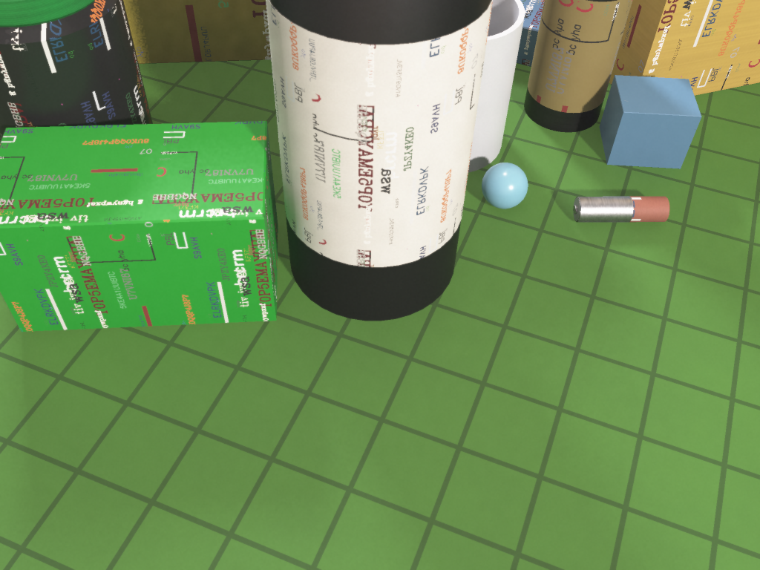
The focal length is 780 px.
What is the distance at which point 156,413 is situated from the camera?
0.352m

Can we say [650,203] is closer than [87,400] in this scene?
No

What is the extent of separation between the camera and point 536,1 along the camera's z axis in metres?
0.542

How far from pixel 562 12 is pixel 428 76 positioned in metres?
0.189

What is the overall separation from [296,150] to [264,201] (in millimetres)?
29

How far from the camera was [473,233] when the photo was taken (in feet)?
1.417

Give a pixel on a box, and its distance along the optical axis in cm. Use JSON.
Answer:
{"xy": [137, 225], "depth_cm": 33.2}

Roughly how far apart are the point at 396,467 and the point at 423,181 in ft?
0.403

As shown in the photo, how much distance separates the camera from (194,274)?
35.8 centimetres

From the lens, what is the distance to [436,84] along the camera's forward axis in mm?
292

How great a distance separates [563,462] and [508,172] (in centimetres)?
16.3

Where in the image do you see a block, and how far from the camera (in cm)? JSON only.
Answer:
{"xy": [649, 122], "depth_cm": 44.8}

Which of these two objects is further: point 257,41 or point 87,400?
point 257,41

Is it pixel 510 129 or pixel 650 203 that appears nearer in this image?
pixel 650 203

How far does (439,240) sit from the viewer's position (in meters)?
0.363

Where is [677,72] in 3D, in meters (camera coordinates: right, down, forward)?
(0.190, -0.136, 0.499)

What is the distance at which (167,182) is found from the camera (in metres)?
0.347

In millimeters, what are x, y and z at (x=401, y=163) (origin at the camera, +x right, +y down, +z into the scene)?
(9, -49, 315)

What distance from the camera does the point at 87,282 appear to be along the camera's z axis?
1.169 ft
